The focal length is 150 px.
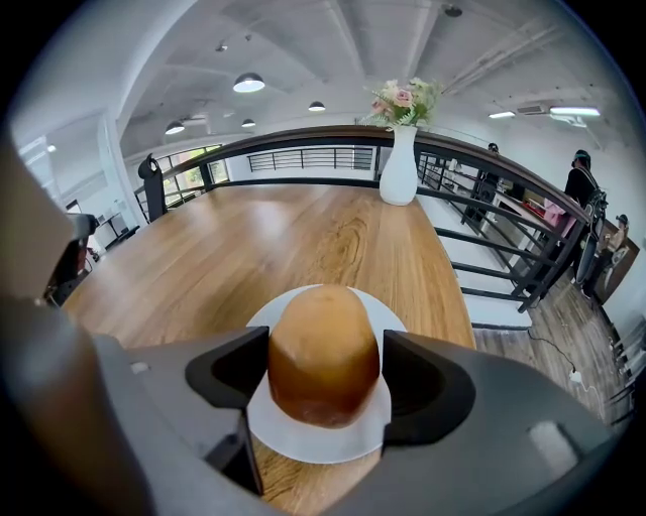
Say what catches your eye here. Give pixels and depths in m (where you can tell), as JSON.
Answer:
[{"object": "golden-brown bun", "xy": [324, 354], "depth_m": 0.064}, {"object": "small white plate", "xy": [302, 438]}]

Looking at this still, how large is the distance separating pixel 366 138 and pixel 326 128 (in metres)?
0.160

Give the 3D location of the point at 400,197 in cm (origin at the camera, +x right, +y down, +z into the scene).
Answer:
(19.3, -15.0, 35.9)

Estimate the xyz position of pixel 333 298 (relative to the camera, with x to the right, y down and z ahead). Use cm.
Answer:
(0.5, 2.6, 8.7)

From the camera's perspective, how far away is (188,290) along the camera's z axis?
172mm

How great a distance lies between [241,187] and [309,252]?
2.000ft

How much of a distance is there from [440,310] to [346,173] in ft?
17.185

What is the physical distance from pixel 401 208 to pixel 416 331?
33.6 cm

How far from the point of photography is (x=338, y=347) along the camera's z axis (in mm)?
66

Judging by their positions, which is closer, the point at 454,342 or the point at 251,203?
the point at 454,342

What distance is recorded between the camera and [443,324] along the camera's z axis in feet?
0.436

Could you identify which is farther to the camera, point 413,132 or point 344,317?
point 413,132

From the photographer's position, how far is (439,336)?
123 mm

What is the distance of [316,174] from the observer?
193.97 inches

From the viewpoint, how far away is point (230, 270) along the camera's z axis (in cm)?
20.6

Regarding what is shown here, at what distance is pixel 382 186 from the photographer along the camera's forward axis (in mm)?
384

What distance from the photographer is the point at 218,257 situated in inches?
9.06

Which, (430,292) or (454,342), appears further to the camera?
(430,292)
